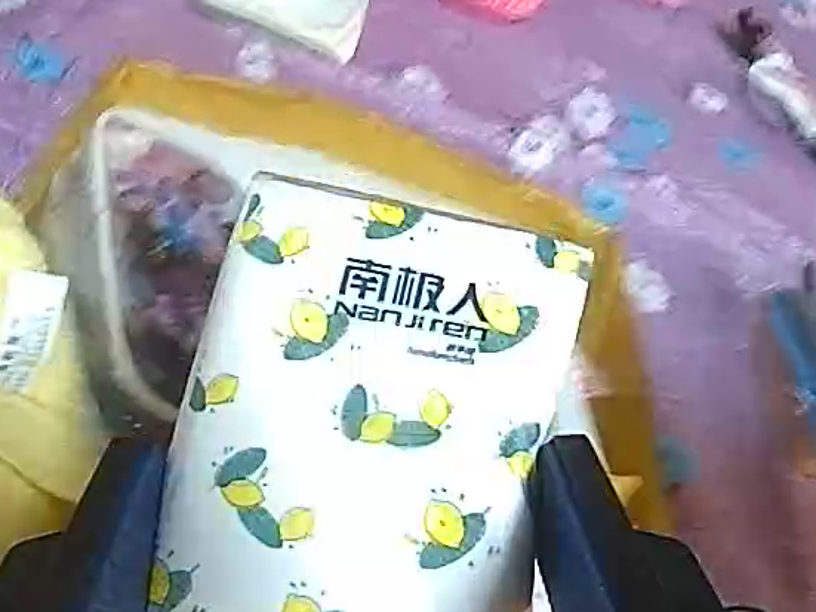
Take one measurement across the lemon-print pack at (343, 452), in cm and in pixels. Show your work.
True size ≈ 4.4 cm
Edge pixels: (177, 425), (524, 483)
Size in pixels = sqrt((524 - 177)^2 + (483 - 425)^2) = 352 px
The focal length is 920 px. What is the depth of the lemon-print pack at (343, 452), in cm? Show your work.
Depth = focal length * true size / size in pixels = 920 * 4.4 / 352 = 11.5 cm
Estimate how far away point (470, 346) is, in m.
0.116
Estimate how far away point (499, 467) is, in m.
0.109
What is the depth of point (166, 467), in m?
0.112
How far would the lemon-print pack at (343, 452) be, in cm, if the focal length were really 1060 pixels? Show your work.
Depth = focal length * true size / size in pixels = 1060 * 4.4 / 352 = 13.2 cm
